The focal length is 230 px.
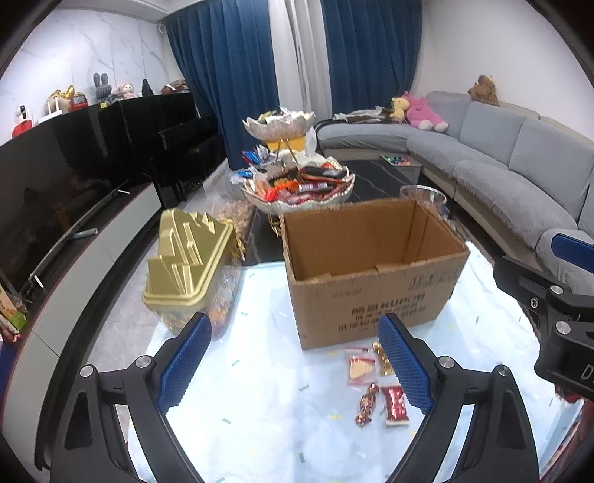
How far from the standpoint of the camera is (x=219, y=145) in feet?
7.24

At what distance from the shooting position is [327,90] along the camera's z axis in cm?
206.8

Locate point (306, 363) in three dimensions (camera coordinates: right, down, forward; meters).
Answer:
(0.017, 0.160, 0.301)

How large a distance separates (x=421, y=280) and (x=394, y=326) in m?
0.18

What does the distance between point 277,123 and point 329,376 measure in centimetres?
52.1

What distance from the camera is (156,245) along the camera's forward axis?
1.39 metres

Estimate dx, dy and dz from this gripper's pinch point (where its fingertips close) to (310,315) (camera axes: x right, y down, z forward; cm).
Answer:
(1.9, 3.9, 12.8)

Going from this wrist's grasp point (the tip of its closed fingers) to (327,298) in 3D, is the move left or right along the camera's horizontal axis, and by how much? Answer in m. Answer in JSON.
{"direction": "right", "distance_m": 0.036}

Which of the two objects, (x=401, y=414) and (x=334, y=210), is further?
(x=334, y=210)

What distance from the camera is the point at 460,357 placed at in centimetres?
25.4

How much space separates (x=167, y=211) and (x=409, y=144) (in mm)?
1847

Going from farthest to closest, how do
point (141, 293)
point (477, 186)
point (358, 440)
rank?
point (141, 293), point (477, 186), point (358, 440)

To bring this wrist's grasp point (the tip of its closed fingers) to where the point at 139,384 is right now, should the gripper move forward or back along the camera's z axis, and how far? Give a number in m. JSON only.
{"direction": "back", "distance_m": 0.076}

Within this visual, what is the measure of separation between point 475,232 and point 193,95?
9.912 ft

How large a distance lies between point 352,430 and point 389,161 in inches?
71.06

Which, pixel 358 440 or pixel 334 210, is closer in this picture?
pixel 358 440

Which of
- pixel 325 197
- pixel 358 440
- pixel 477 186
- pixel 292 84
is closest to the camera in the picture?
pixel 358 440

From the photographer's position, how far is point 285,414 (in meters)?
0.24

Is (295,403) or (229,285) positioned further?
(229,285)

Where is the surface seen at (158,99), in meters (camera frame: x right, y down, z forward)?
(-1.236, -1.390, 1.452)

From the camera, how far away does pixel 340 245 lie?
380 millimetres

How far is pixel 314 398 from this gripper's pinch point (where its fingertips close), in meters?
0.20

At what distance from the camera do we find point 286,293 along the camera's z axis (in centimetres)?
41.2

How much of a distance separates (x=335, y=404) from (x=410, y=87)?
3050 millimetres

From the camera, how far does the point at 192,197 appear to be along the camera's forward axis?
6.653ft

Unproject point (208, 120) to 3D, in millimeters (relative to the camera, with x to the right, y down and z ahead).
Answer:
(-916, -1399, 2012)

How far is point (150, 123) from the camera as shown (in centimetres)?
143.2
